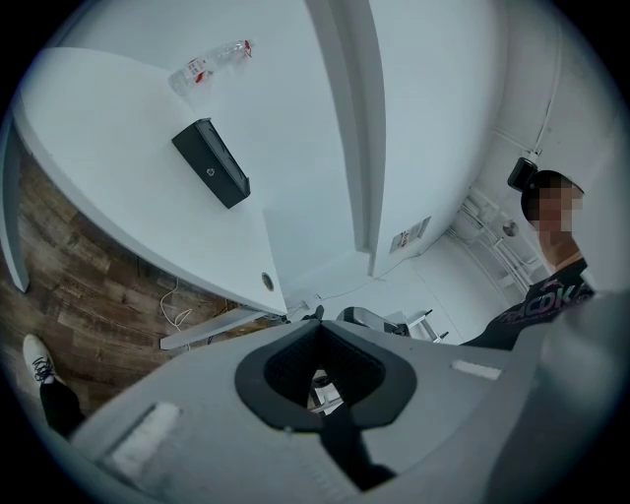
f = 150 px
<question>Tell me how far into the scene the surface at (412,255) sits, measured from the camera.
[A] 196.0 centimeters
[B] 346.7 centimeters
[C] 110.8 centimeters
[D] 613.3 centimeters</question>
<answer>A</answer>
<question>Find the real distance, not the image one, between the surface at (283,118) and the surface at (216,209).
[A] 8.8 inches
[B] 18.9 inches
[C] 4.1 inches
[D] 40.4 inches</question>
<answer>B</answer>
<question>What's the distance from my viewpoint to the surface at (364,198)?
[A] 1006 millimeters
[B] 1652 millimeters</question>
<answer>A</answer>
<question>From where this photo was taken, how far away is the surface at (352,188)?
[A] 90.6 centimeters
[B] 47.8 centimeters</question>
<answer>A</answer>
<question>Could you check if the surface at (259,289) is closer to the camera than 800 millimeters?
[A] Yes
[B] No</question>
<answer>A</answer>
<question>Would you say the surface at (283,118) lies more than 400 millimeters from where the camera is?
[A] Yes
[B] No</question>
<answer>A</answer>
